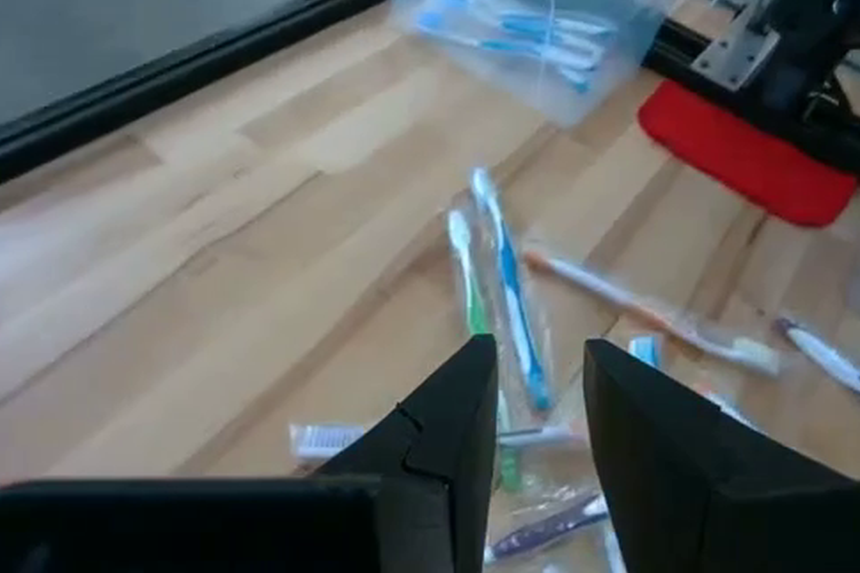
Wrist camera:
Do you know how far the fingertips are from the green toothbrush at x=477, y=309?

around 0.248 m

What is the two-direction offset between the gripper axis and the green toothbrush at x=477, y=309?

left: 0.018 m, then down: 0.095 m

